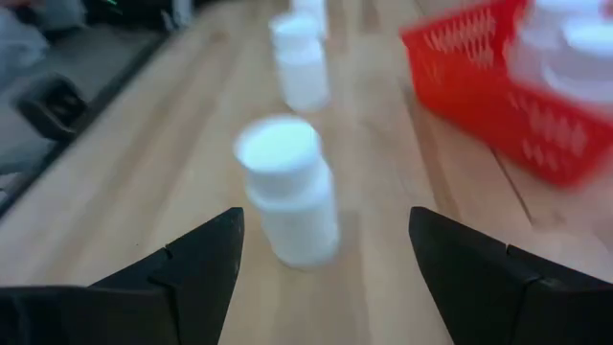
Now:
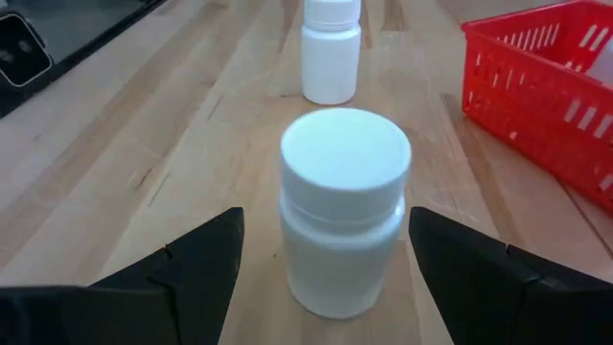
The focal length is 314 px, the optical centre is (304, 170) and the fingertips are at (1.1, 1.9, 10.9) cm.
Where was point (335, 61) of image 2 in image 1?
[305, 77]
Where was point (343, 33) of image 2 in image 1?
[308, 54]
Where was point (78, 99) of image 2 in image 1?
[111, 133]
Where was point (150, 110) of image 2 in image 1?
[168, 134]
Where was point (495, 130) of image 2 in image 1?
[442, 115]
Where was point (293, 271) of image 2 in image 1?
[274, 241]
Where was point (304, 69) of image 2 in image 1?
[283, 85]
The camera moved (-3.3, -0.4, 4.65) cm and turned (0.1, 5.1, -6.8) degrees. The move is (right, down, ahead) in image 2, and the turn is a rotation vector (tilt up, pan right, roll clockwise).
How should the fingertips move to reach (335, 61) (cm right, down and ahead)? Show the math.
Same point in image 1: (305, 77)
Lens distortion: small
With the camera's turn undone = (305, 77) rotated by (-0.1, -5.1, 6.8) degrees = (288, 77)
Disparity in x = 288 − 335 = -47 px
Pixels from centre = 288 − 304 = -16 px
Depth = (focal length × move right − pixels from centre × move ahead) / disparity = (314 × (-3.3) − (-16) × 4.65) / (-47) = (-1036.2 − (-74.4)) / (-47) = -961.8 / (-47) = 20.5 cm
Right of the camera = (x − centre x) × depth / focal length = (335 − 304) × 20.5 / 314 = 2.0 cm
Down from the camera = (y − centre y) × depth / focal length = (61 − 170) × 20.5 / 314 = -7.1 cm
From the fingertips = (right, down, depth) − fingertips = (2.0, -7.1, 20.5) − (1.1, 1.9, 10.9) = (0.9, -9.0, 9.6) cm
Between the fingers? no
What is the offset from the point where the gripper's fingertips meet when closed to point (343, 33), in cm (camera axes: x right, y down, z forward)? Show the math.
Same point in image 1: (308, 54)
Lens distortion: small
With the camera's turn undone = (308, 54) rotated by (-0.1, -5.1, 6.8) degrees = (294, 54)
Disparity in x = 294 − 343 = -49 px
Pixels from centre = 294 − 304 = -10 px
Depth = (focal length × move right − pixels from centre × move ahead) / disparity = (314 × (-3.3) − (-10) × 4.65) / (-49) = (-1036.2 − (-46.5)) / (-49) = -989.7 / (-49) = 20.2 cm
Right of the camera = (x − centre x) × depth / focal length = (343 − 304) × 20.2 / 314 = 2.5 cm
Down from the camera = (y − centre y) × depth / focal length = (33 − 170) × 20.2 / 314 = -8.8 cm
From the fingertips = (right, down, depth) − fingertips = (2.5, -8.8, 20.2) − (1.1, 1.9, 10.9) = (1.4, -10.7, 9.3) cm
Between the fingers? no
